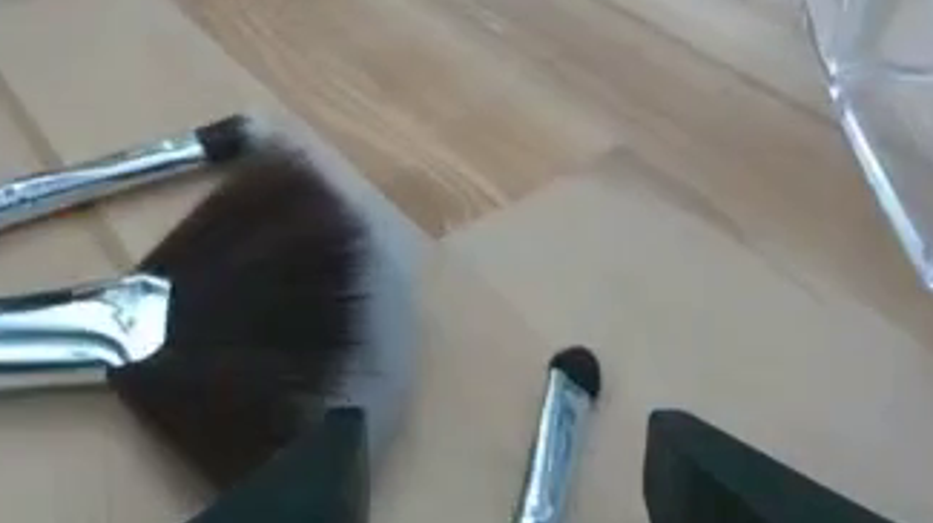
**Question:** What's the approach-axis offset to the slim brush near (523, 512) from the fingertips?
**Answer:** Estimated 0.6 cm.

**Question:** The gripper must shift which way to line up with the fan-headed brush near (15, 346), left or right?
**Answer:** Hmm, left.

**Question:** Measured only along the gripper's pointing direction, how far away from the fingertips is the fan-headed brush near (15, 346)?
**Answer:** About 2.7 cm, forward only.

